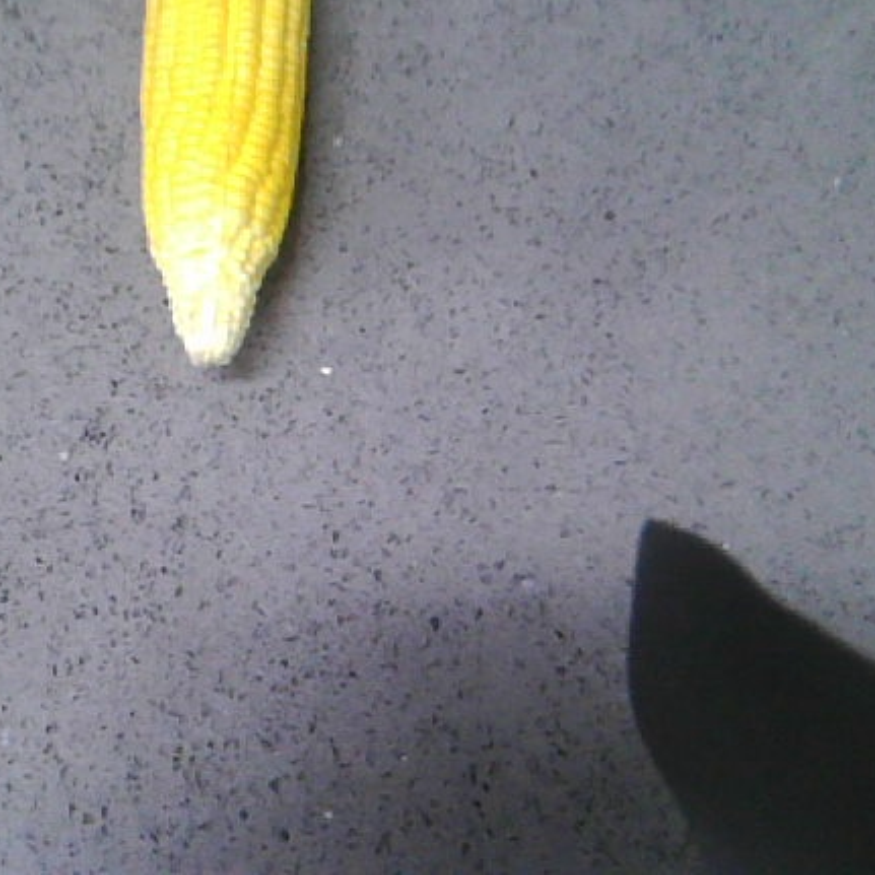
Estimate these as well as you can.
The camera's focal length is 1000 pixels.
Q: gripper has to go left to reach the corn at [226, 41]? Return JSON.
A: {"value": true}
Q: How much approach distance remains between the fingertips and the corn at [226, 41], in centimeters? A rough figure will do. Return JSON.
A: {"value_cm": 20}
